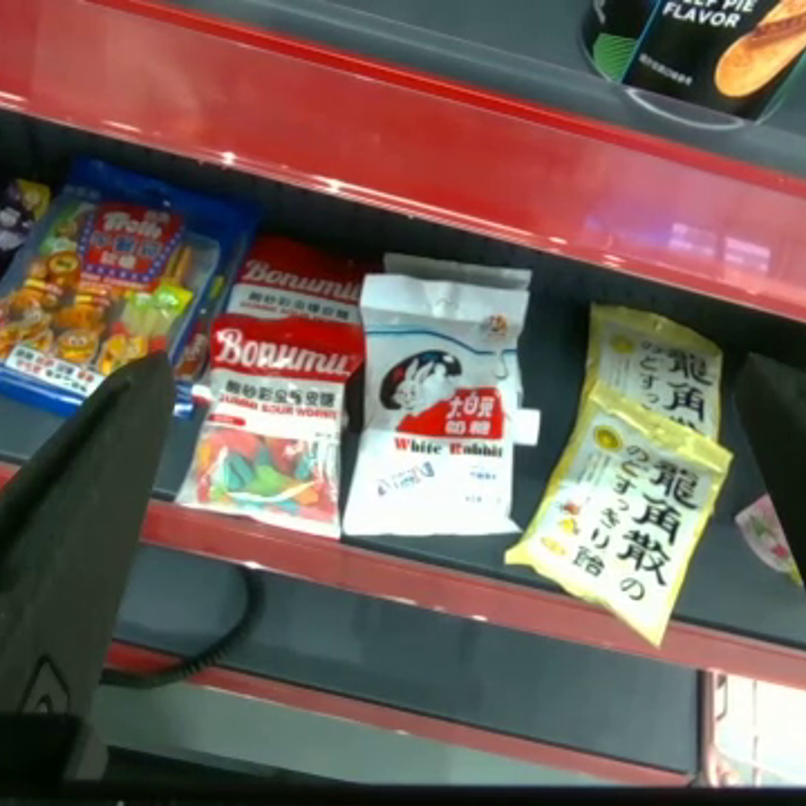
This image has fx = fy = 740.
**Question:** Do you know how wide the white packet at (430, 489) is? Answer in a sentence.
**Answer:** I'd put it at 12.3 centimetres.

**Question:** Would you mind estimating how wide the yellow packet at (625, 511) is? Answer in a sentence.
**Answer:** It's about 12.9 centimetres across.

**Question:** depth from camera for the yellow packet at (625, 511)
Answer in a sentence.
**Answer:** The depth is 60.5 centimetres.

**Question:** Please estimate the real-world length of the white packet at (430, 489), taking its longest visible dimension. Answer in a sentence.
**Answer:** I'd guess 21.4 centimetres.

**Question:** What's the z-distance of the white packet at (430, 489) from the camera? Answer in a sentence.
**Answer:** I'd estimate 58.3 centimetres.

